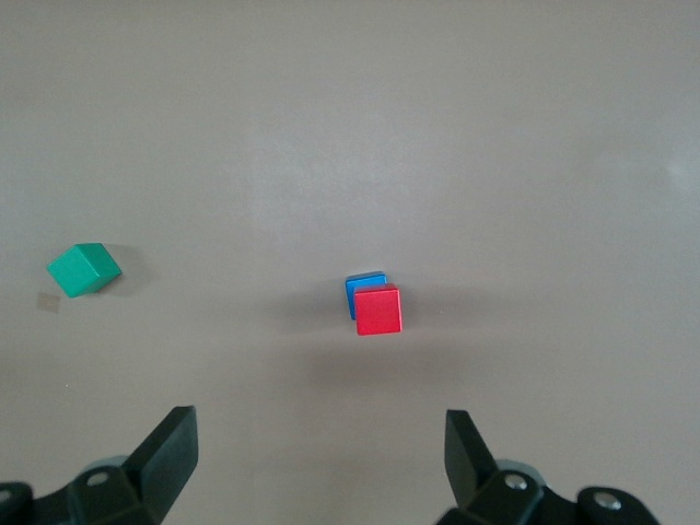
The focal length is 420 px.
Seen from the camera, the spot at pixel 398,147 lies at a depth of 54 centimeters.
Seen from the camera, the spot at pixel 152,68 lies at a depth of 54 centimeters.
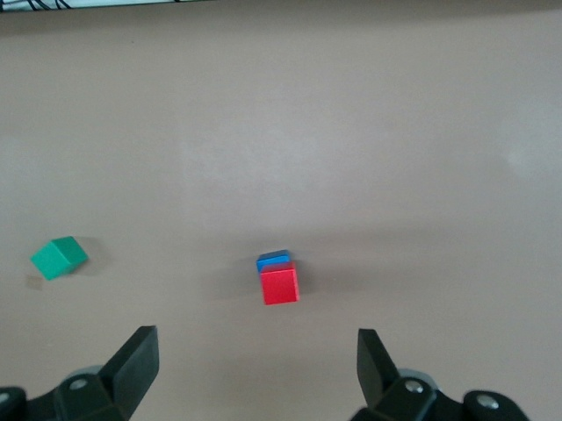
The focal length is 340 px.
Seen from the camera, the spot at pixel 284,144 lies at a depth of 56 centimeters.
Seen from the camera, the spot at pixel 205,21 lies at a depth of 55 centimeters.
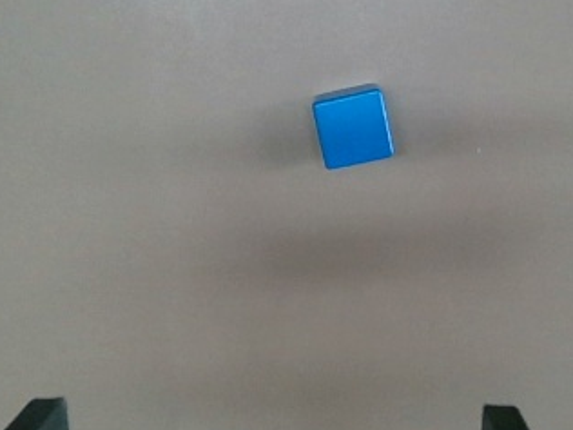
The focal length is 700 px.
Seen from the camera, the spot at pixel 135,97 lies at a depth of 54 centimeters.
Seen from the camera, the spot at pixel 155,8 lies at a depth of 52 centimeters.
